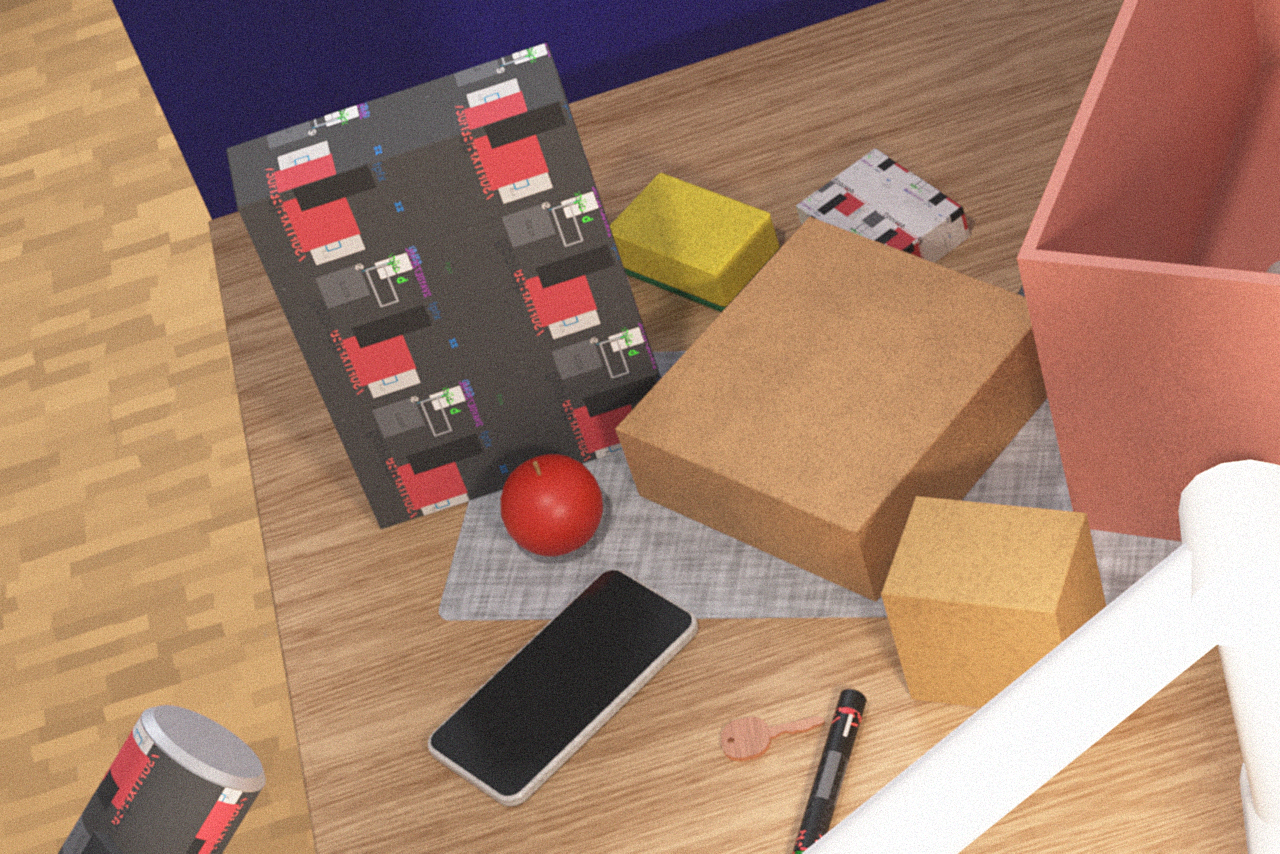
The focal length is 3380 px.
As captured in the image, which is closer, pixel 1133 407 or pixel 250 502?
pixel 1133 407

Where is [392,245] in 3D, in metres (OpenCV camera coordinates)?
(-0.140, -0.103, 1.916)

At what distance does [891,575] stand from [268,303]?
0.587 meters

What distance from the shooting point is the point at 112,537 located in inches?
117.82

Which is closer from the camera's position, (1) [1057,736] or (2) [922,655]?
(1) [1057,736]

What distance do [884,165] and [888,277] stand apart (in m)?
0.143

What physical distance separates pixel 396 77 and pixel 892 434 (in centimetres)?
58.2

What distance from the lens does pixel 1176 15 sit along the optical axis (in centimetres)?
197.3

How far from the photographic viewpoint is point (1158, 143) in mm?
1971

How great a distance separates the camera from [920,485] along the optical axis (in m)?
1.931

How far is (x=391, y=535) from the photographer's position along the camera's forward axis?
6.781 feet

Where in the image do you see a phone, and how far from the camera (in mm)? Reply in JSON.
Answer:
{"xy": [562, 686], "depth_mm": 1940}

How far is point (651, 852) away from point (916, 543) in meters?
0.224

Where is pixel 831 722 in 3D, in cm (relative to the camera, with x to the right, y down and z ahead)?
(10.6, 16.4, 187.3)

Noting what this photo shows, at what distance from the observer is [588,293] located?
77.65 inches

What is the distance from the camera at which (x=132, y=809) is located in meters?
1.553

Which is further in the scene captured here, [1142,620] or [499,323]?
[499,323]

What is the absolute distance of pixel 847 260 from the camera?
2043mm
